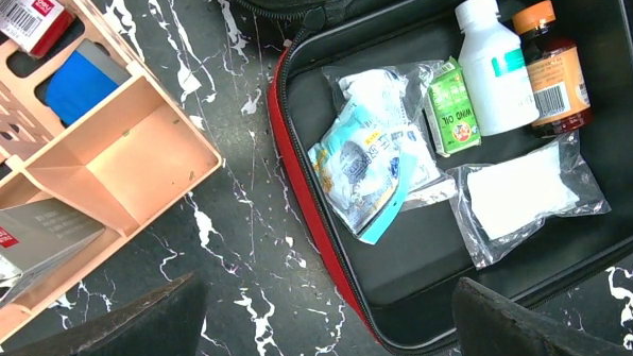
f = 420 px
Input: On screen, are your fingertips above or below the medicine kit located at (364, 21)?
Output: Below
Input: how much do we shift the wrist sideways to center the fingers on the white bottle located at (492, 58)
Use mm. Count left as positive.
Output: -117
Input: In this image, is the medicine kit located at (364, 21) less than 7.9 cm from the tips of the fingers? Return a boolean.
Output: False
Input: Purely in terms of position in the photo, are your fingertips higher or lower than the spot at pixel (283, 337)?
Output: Higher
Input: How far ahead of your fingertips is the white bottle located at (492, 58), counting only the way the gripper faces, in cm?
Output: 20.9
